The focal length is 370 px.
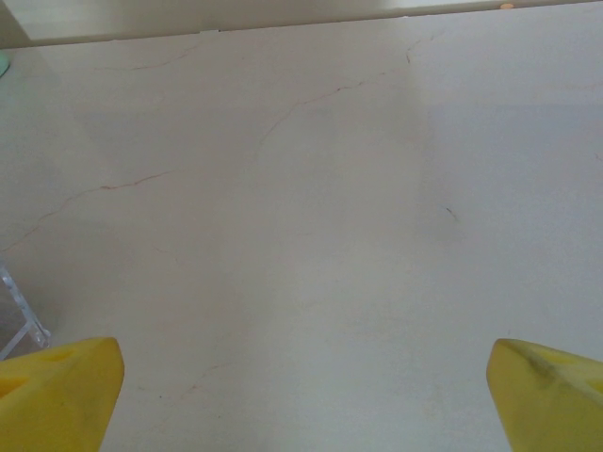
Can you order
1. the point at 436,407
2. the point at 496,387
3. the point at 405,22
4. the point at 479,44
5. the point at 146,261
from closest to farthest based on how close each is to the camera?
1. the point at 496,387
2. the point at 436,407
3. the point at 146,261
4. the point at 479,44
5. the point at 405,22

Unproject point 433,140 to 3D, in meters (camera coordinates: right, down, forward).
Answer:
(0.086, -0.055, 0.236)

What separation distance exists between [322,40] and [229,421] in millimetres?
320

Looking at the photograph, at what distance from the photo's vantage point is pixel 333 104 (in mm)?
276

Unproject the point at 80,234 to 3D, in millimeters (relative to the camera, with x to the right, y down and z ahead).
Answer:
(-139, 5, 232)

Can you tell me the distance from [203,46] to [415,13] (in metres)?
0.211

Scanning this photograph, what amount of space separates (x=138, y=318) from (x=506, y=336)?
0.569 feet

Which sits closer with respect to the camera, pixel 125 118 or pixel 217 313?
pixel 217 313

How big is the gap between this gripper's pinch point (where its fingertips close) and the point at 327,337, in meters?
0.077

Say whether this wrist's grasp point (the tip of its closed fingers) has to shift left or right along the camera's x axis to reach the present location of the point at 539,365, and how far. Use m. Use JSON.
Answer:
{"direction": "right", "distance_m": 0.048}

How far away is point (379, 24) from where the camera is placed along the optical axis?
13.55 inches

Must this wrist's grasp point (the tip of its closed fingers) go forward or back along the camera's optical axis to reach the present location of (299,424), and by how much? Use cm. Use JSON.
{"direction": "forward", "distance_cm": 5.3}

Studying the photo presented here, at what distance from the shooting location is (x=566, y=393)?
0.221ft

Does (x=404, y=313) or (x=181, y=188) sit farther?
(x=181, y=188)

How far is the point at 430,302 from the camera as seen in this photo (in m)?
0.171

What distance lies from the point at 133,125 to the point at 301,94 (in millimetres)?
140

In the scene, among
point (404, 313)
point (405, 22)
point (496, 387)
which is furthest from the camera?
point (405, 22)

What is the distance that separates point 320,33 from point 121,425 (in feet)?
1.131

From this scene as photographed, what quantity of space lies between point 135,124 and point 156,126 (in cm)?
2.2

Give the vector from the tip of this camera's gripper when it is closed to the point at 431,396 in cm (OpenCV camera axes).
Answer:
(5.1, 3.4, 5.2)

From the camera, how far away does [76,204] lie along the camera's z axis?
250 mm

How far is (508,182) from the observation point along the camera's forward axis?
207 mm

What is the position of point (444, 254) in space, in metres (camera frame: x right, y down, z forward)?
(0.072, 0.014, 0.185)

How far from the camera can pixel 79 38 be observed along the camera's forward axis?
43.4cm

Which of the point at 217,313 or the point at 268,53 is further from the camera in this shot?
the point at 268,53

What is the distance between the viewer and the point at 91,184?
0.262 meters

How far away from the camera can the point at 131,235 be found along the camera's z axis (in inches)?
8.83
